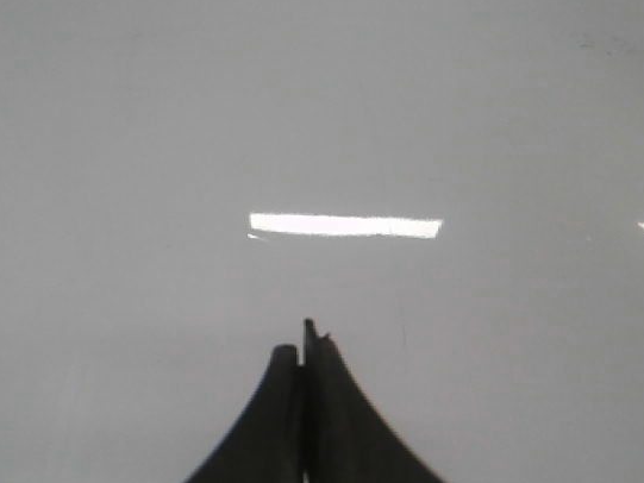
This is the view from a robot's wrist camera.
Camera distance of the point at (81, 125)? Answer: About 0.361 metres
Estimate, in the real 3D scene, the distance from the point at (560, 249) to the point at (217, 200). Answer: About 0.214 metres
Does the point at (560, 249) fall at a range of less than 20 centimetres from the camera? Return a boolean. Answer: False
